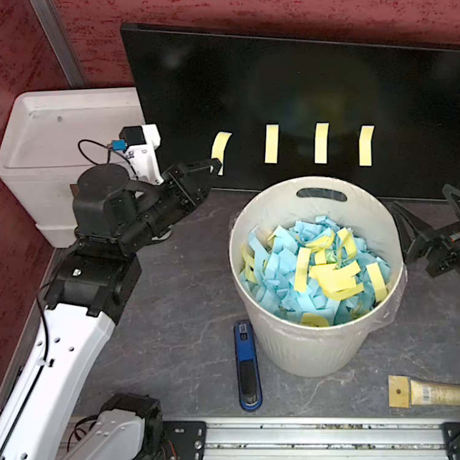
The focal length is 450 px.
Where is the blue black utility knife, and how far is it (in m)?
(245, 347), 0.830 m
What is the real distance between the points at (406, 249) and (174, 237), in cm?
62.1
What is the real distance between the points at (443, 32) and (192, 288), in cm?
80.5
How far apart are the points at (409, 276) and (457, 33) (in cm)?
65.0
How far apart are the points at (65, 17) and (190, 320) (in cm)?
72.7
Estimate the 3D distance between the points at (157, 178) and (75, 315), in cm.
19.8
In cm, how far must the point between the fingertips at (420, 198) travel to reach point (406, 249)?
8.5
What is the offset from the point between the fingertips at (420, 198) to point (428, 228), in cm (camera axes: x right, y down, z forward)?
-1.5, 3.1, -8.5
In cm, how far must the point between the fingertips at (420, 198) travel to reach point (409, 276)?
11.9
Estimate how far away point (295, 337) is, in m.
0.60
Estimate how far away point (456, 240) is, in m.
0.52
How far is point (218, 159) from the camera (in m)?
0.69
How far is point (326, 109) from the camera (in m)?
0.94
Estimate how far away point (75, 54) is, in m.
1.08
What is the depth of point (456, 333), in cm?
88.5
